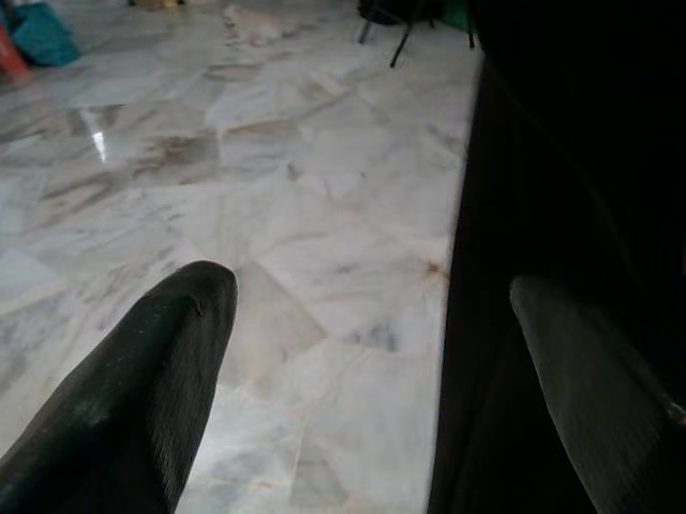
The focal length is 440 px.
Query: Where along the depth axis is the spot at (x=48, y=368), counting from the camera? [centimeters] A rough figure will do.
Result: around 92cm
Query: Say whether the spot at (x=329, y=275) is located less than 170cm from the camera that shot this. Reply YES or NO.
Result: YES
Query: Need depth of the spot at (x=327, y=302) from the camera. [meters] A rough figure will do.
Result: around 0.99m
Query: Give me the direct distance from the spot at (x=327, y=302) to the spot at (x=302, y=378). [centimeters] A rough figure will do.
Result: around 19cm
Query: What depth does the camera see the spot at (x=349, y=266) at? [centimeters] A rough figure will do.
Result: around 106cm
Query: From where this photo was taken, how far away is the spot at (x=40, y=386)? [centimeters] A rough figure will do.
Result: around 89cm
